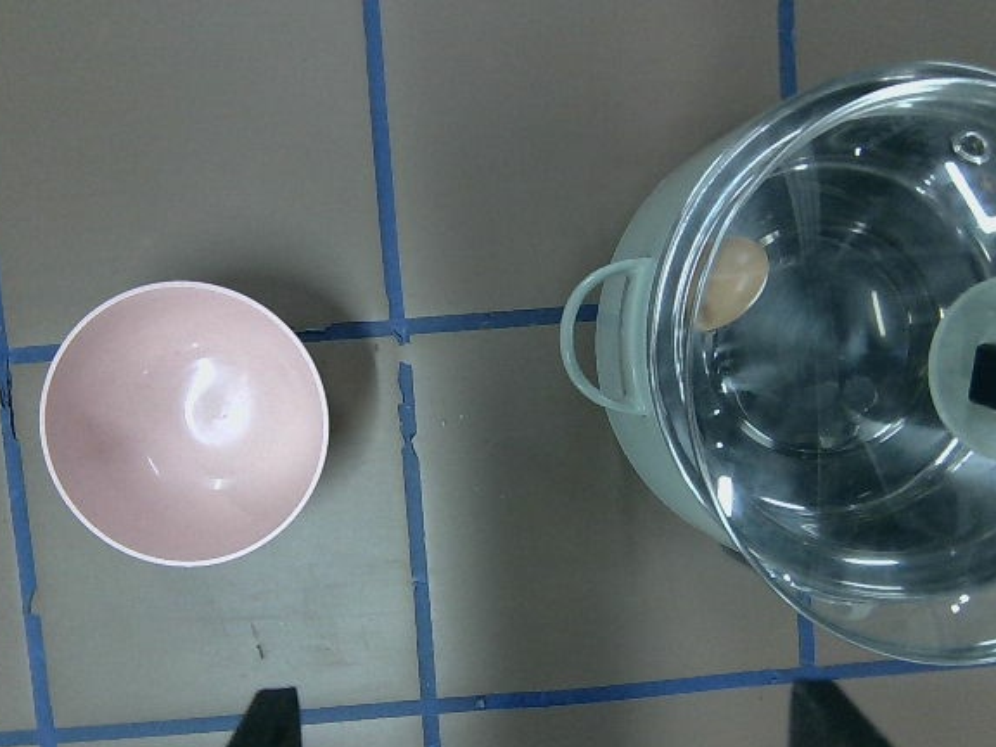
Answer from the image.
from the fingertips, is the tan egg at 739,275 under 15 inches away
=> Yep
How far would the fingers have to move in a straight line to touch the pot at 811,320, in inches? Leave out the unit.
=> 14
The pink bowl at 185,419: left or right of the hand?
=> left
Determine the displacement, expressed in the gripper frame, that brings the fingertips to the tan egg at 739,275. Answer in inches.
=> right 5, then up 4, then forward 10
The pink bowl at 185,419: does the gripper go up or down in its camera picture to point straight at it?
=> up
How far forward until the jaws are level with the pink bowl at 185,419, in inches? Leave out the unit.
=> 13
